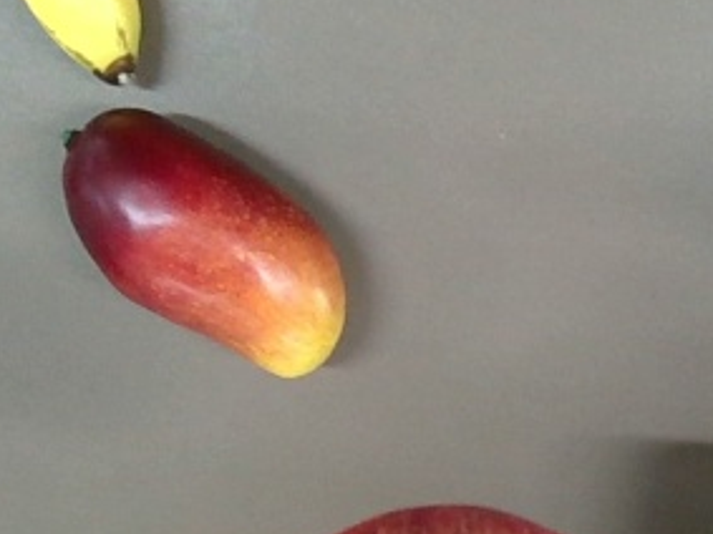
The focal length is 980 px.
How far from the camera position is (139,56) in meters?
0.410

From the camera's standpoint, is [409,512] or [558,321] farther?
[558,321]

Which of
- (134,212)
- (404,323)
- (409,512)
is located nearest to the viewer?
(409,512)

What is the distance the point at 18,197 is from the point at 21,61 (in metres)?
0.054

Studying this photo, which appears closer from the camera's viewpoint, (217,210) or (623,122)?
(217,210)

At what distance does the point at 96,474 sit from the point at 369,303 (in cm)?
14.5

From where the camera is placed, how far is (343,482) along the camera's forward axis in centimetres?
43.7

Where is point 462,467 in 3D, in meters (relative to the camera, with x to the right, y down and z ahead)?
(0.048, 0.090, 0.430)

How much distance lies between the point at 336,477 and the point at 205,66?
0.595 ft

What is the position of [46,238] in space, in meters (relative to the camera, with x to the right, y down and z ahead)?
(-0.125, -0.010, 0.428)

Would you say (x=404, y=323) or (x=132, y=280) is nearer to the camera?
(x=132, y=280)

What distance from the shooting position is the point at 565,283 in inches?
16.18

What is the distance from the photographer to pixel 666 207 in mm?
401

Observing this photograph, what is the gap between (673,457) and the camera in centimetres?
42.2

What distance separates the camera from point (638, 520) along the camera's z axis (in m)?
0.428

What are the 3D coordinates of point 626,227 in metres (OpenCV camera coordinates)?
(0.114, -0.017, 0.404)

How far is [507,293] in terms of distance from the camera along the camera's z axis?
41.4 centimetres

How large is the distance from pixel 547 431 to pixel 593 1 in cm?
18.2

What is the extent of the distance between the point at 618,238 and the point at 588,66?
0.071 m

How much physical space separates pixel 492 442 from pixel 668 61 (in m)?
0.178

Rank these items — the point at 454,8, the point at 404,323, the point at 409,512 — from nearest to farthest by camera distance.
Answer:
the point at 409,512, the point at 454,8, the point at 404,323

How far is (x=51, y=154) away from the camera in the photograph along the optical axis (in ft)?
1.381

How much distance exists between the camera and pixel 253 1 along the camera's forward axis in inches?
15.83
